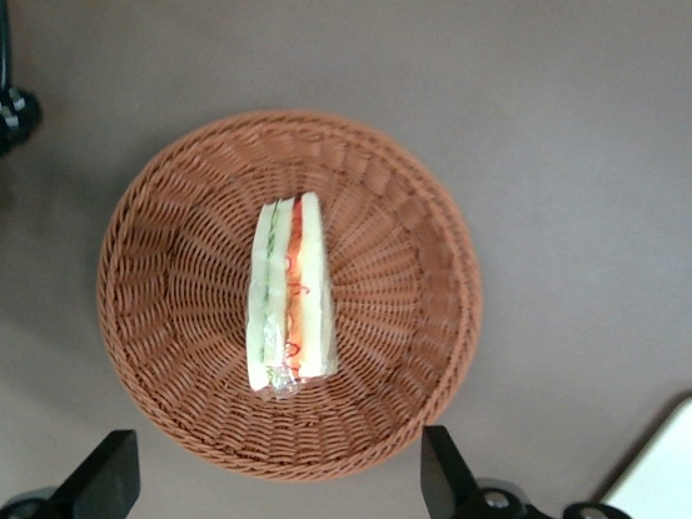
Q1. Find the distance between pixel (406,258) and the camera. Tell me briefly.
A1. 40.2 cm, roughly.

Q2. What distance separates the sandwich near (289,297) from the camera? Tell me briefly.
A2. It's roughly 34.0 cm from the lens.

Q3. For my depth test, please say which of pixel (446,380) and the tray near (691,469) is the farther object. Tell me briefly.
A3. The farther one is the tray near (691,469).

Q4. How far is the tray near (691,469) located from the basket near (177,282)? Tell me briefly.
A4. It's about 49.4 cm.

